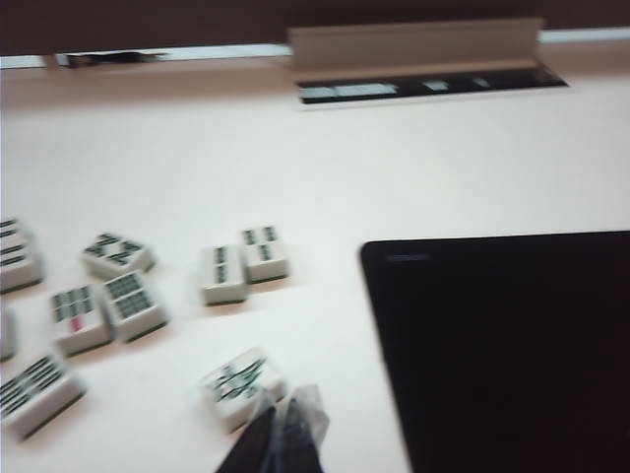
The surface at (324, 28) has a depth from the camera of 61.3 cm.
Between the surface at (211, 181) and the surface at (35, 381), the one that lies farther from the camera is the surface at (211, 181).
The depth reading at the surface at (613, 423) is 28.5 cm.
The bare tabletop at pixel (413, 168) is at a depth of 48.7 cm.
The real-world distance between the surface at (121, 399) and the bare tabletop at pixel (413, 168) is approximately 35.2 cm.
